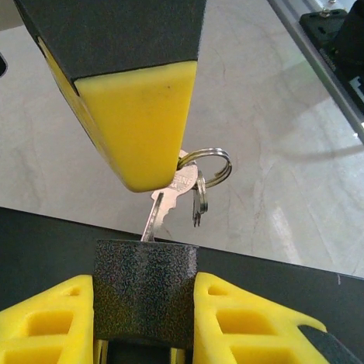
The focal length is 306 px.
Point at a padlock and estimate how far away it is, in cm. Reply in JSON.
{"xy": [144, 282], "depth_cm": 8.6}
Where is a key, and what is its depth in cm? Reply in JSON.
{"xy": [161, 209], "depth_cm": 10.1}
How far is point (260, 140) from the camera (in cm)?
35.0
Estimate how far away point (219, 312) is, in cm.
6.9
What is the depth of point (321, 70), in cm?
40.4
